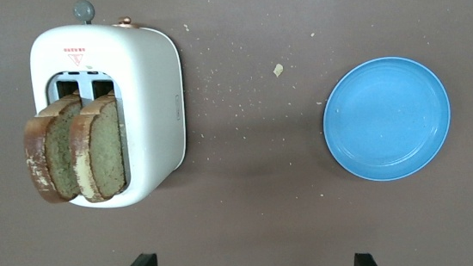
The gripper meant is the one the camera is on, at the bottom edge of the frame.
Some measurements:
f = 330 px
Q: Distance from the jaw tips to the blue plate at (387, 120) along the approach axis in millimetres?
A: 382 millimetres
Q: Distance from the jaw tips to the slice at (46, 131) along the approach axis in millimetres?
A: 168 millimetres
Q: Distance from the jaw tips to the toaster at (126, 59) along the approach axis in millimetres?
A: 221 millimetres
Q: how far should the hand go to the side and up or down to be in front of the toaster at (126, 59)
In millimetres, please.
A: left 161 millimetres and up 127 millimetres
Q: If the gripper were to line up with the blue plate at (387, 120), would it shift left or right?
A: right
